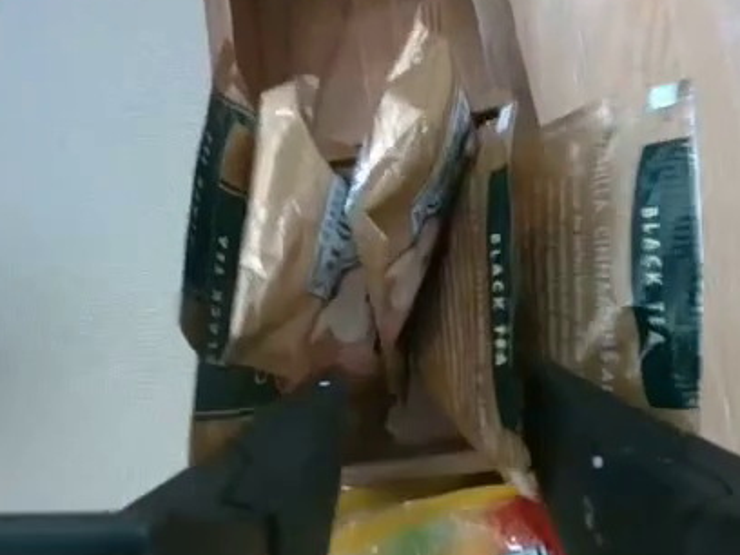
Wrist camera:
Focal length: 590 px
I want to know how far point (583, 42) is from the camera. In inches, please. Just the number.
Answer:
6.8
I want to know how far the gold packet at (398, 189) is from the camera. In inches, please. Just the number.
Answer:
4.1
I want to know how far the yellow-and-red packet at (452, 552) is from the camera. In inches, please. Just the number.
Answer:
4.7
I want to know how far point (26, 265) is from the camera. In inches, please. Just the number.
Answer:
9.5
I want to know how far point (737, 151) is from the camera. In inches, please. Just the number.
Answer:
6.2
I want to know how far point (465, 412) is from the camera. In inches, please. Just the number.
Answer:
4.1
